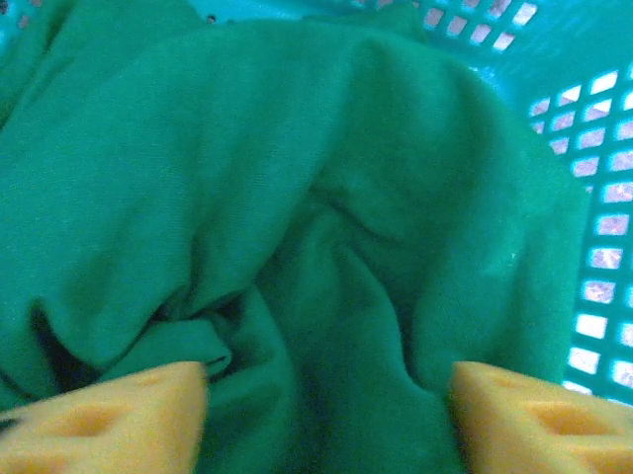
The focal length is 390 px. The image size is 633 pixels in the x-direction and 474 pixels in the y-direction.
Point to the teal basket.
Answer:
[603,198]

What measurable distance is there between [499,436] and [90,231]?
0.10m

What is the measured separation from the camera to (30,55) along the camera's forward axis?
0.467ft

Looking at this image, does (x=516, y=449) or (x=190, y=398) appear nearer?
(x=516, y=449)

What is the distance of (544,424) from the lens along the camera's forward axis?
7.1cm

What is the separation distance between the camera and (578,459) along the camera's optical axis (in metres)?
0.06

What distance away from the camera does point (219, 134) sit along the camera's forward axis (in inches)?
4.08

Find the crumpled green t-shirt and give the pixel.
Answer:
(297, 178)

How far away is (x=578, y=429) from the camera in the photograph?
0.07 meters

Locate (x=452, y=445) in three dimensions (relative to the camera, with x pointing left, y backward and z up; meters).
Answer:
(-0.027, -0.080, -0.043)

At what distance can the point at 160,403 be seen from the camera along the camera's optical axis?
71 millimetres

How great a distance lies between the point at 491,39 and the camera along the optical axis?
0.535ft

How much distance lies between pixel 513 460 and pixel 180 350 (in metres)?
0.07

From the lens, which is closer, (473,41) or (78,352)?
(78,352)

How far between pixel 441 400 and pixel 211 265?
0.07 meters

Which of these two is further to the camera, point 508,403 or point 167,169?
point 167,169

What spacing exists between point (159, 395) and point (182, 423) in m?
0.01

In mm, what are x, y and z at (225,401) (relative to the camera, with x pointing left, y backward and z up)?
(22, -89, -38)

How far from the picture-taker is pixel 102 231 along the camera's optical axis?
90 millimetres
